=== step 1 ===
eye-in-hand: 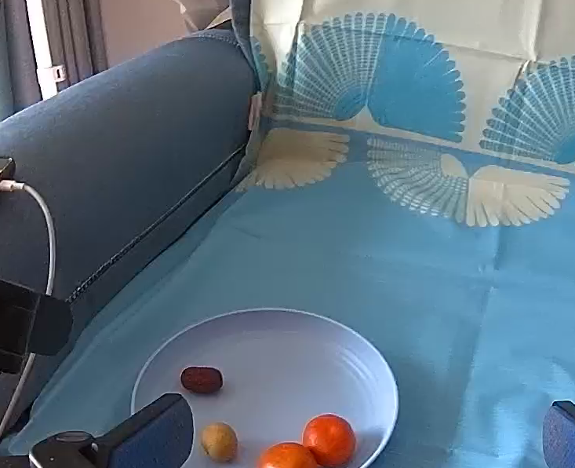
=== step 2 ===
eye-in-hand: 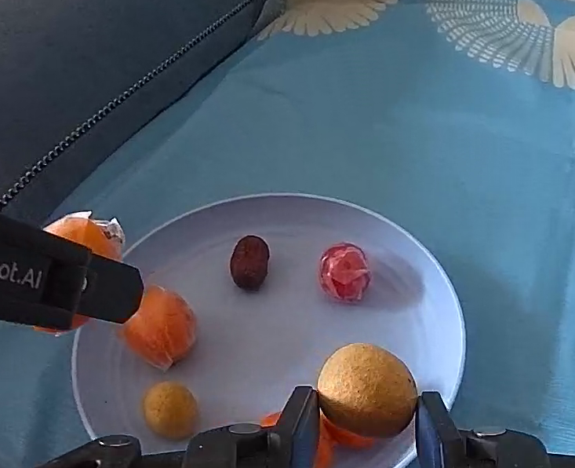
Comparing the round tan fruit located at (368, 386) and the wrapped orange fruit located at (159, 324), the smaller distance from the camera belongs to the round tan fruit.
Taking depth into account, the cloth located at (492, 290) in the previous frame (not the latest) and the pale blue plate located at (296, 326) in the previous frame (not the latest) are 20.4 cm apart.
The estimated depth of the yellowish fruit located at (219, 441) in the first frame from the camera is 39.2 cm.
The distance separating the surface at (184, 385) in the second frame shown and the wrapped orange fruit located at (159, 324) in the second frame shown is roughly 3.4 cm.
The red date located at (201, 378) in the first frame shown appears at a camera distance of 44.6 cm.
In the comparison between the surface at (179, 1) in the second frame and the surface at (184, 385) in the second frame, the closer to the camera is the surface at (184, 385) in the second frame.
